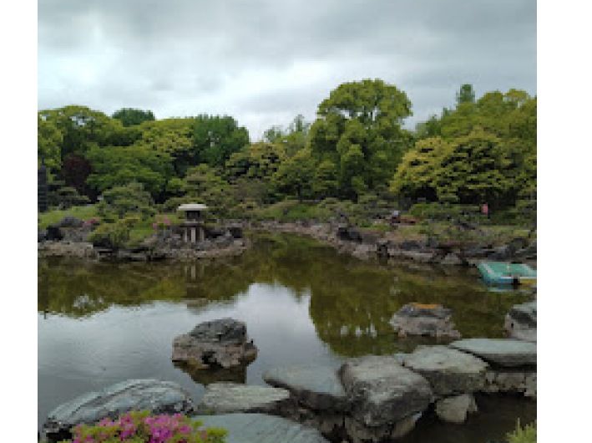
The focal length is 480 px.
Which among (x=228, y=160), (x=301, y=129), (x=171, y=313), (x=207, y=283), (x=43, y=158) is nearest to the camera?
(x=171, y=313)

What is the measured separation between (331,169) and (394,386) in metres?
24.6

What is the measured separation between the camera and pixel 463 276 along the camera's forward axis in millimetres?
13692

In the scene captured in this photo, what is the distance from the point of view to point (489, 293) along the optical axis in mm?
11471

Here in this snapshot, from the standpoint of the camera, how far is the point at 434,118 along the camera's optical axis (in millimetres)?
39798

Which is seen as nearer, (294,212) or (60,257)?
(60,257)

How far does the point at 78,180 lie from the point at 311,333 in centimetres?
2451

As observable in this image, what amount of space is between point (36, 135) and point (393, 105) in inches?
1138

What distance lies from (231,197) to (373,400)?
1979cm

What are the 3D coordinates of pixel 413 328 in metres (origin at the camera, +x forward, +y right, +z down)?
(8.34, 2.03, 1.84)

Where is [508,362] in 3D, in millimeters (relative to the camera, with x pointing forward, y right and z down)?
(5968, 2613, 1734)

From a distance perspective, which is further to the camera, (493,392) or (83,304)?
(83,304)

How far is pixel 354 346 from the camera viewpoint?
778 cm

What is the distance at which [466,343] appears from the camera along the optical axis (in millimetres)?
6383

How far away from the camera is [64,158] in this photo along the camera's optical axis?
29.3 m

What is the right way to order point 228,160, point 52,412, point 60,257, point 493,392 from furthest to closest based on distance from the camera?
point 228,160
point 60,257
point 493,392
point 52,412

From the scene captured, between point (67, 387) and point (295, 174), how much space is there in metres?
24.8

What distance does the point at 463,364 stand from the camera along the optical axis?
18.4 ft

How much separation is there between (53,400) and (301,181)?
25.4m

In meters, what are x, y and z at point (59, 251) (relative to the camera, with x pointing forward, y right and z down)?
(18.05, -8.97, 1.12)

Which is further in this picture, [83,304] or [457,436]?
[83,304]

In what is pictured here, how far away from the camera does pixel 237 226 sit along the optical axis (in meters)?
24.0

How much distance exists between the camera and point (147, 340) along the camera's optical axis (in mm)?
8021
